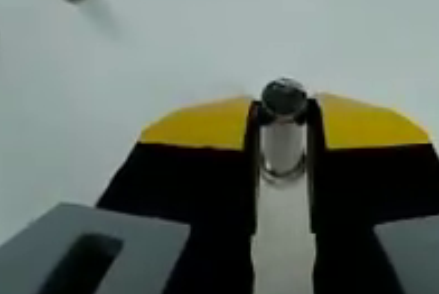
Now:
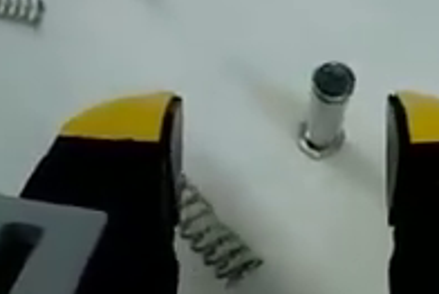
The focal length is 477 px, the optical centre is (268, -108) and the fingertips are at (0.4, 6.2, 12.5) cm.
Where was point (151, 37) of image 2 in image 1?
[104, 58]
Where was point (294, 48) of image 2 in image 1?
[250, 62]
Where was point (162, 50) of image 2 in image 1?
[116, 71]
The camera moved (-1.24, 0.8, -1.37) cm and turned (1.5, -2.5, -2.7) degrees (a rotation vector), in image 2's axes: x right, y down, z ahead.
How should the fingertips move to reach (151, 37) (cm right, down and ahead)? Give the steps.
Match in image 1: (104, 58)
Lens distortion: too large to triangulate
Depth ≈ 18.8 cm
Right of the camera ≈ -4.9 cm
Down from the camera ≈ 6.0 cm
Offset = (right, down, depth) − fingertips = (-4.9, 6.0, 18.8) − (0.4, 6.2, 12.5) = (-5.3, -0.2, 6.3) cm
If I closed now, would that point be between the fingertips? no
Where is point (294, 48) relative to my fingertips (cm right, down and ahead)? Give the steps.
Match in image 1: (250, 62)
Lens distortion: small
Without the rotation = (250, 62) rotated by (-1.5, 2.5, 2.7) degrees = (262, 75)
Parallax in x = 262 − 294 = -32 px
Pixels from centre = 262 − 268 = -6 px
Depth = (focal length × move right − pixels from centre × move ahead) / parallax = (477 × (-1.24) − (-6) × (-1.37)) / (-32) = (-591.48 − 8.22) / (-32) = -599.7 / (-32) = 18.7 cm
Right of the camera ≈ 1.1 cm
Down from the camera ≈ 6.3 cm
Offset = (right, down, depth) − fingertips = (1.1, 6.3, 18.7) − (0.4, 6.2, 12.5) = (0.7, 0.1, 6.2) cm
If I closed now, would that point be between the fingertips? no
